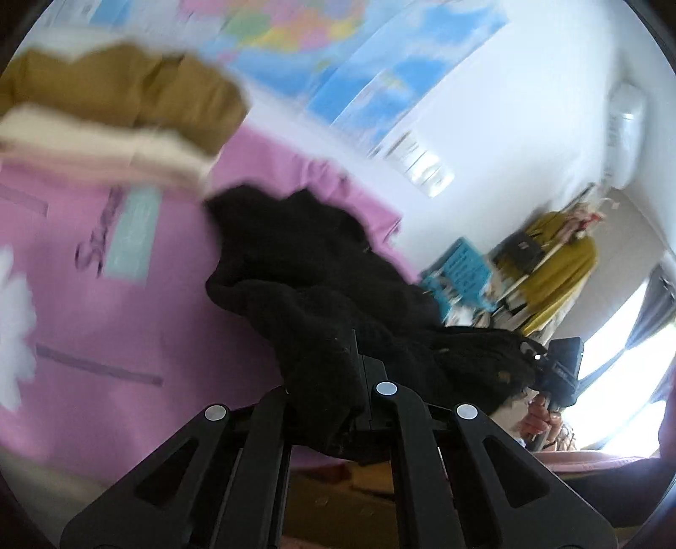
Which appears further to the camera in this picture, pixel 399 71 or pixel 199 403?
pixel 399 71

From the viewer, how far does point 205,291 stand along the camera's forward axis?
23.9 centimetres

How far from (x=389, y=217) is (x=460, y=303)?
49.9 cm

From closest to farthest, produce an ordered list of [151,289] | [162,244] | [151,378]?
[151,378]
[151,289]
[162,244]

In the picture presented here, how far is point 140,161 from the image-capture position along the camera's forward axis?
0.20 meters

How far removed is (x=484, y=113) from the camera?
587mm

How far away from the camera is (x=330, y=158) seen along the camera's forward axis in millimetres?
583

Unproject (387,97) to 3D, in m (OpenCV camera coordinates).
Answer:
(0.118, -0.411, 0.502)

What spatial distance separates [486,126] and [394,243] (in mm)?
524

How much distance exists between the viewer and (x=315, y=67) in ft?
1.32

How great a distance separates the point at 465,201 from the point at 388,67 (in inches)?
22.62

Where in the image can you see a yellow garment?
(557,262)

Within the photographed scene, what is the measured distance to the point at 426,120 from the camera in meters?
0.57

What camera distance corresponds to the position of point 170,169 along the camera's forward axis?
0.24 m

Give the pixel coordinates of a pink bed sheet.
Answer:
(105,304)

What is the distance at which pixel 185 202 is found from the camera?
0.29 meters

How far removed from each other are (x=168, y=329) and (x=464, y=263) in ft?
3.38

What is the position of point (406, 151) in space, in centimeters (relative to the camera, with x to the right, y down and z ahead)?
(18.9, -32.6, 63.2)

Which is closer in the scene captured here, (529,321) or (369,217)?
(369,217)

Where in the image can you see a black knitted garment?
(320, 278)
